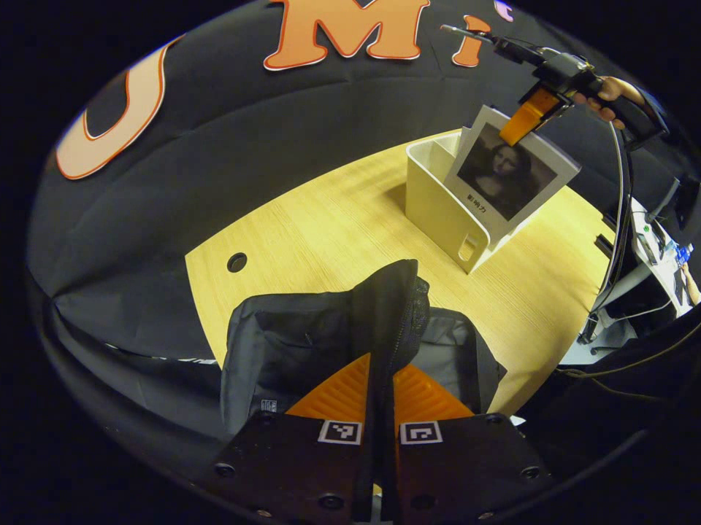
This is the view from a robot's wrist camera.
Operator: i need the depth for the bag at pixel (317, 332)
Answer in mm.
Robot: 356 millimeters
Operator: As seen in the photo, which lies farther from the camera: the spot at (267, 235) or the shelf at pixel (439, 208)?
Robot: The spot at (267, 235)
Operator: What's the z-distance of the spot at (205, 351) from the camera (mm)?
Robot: 778 millimeters
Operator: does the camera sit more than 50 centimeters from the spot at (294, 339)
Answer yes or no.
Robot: No
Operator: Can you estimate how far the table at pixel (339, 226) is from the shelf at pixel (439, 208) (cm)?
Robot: 23.7 centimeters
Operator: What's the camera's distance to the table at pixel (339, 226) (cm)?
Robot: 54.3 centimeters
